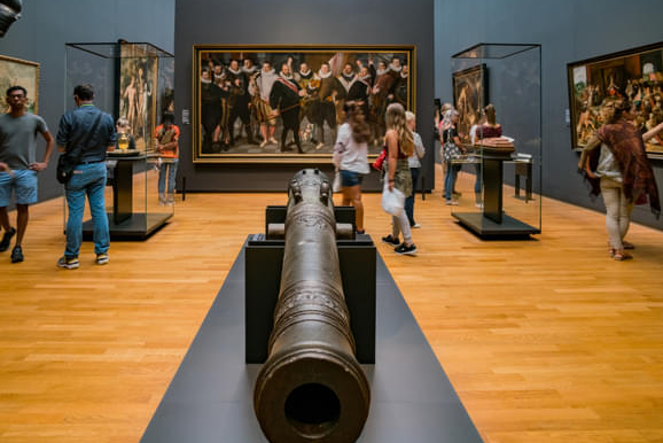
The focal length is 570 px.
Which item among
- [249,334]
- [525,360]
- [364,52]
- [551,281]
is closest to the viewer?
[249,334]

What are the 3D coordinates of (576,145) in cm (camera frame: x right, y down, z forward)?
(529, -165, 1249)

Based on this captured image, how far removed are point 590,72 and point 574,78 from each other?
2.21 feet

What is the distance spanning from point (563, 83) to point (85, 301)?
1157cm

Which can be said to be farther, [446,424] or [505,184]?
[505,184]

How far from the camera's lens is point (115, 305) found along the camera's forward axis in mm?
5480

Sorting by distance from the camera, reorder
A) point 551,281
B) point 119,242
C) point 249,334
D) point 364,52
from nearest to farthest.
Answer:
point 249,334
point 551,281
point 119,242
point 364,52

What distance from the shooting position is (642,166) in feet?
23.3

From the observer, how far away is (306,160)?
14.9 m

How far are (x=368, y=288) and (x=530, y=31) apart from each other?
13648mm

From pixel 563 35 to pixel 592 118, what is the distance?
8.08ft

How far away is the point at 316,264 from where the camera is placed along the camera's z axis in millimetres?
2417

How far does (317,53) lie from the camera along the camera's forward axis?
1470 centimetres

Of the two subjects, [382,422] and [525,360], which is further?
[525,360]

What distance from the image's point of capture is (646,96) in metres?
10.00

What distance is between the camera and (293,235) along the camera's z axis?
9.31ft

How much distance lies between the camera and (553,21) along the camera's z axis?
13.6 meters

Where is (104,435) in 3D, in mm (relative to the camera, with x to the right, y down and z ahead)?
(-1249, 1178, 3143)

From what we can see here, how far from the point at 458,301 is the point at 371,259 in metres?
2.65

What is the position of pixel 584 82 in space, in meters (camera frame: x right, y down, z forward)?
(5.27, -2.91, 12.02)

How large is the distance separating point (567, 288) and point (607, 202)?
1.92 meters

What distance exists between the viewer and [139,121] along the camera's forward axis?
364 inches

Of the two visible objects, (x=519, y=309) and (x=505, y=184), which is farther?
(x=505, y=184)
